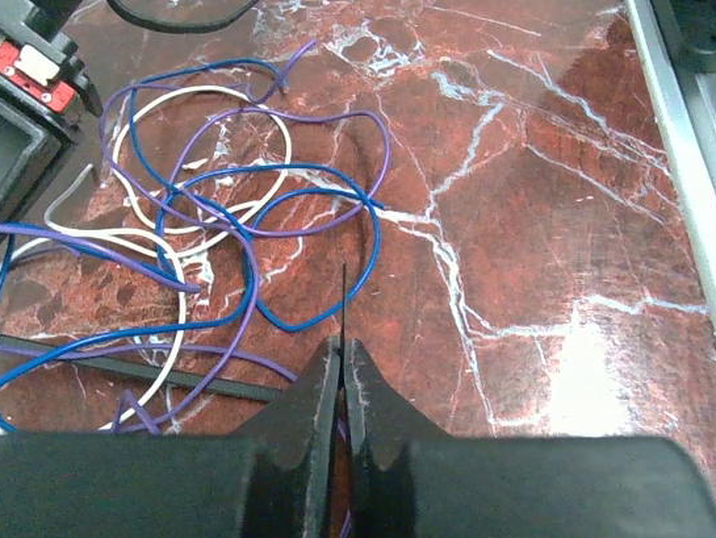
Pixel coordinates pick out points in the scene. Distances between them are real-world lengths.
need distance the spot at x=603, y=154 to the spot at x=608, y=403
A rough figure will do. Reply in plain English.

About 105 mm apart.

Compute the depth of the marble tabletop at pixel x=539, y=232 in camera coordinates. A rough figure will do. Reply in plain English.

Approximately 191 mm.

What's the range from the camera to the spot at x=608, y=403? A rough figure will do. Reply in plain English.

Roughly 156 mm from the viewpoint.

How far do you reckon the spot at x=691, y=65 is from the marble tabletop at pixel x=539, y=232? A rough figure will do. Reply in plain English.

They're about 116 mm apart.

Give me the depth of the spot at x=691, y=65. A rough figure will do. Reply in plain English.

About 230 mm from the camera.

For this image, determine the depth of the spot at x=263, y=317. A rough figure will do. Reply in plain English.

I'd say 177 mm.

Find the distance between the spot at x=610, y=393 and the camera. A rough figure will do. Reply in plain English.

The camera is 158 mm from the spot at x=610, y=393.

